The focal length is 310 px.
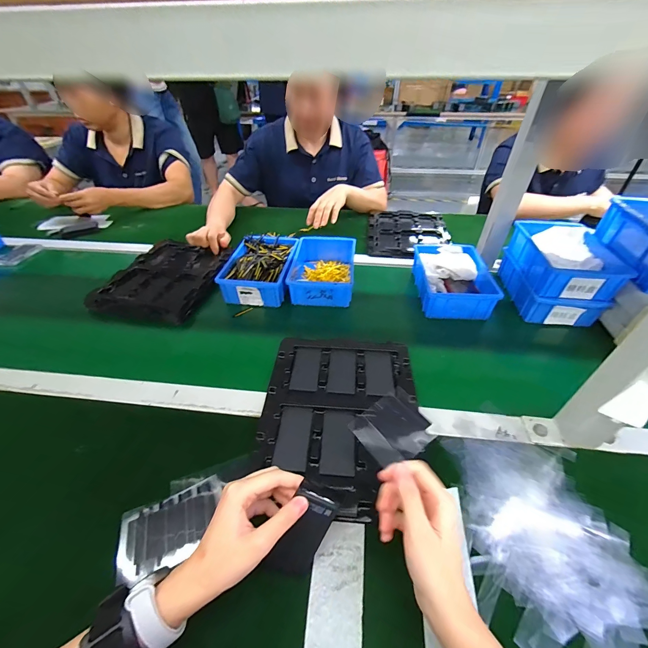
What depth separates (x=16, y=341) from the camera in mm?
922

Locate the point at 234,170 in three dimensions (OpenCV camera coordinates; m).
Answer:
(-0.292, -0.502, 0.997)

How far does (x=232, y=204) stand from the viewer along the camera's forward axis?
0.94m

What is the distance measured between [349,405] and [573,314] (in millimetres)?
471

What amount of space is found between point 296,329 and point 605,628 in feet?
1.89

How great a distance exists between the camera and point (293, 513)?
0.28 metres

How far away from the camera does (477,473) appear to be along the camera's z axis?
1.254ft

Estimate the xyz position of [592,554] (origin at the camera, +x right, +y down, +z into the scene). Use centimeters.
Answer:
(28.3, 24.3, 32.2)

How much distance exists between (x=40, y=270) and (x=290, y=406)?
888 millimetres

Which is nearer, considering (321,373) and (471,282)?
(321,373)

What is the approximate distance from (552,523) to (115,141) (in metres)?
1.54

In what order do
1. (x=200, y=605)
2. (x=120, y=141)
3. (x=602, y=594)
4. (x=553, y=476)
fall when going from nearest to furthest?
(x=200, y=605), (x=602, y=594), (x=553, y=476), (x=120, y=141)

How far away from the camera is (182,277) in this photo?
68.7 cm

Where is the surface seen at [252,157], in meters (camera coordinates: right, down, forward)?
(-0.231, -0.538, 0.987)

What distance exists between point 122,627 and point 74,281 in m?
1.04

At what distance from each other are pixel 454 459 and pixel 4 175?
5.067ft

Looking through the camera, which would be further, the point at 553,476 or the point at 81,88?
the point at 81,88

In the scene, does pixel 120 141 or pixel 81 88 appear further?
pixel 120 141

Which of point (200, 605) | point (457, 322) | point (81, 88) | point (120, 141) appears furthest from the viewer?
point (120, 141)

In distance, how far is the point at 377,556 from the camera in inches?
12.71

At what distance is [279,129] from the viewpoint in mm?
972

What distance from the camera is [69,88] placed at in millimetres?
836

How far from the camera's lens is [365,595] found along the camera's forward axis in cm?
30.0
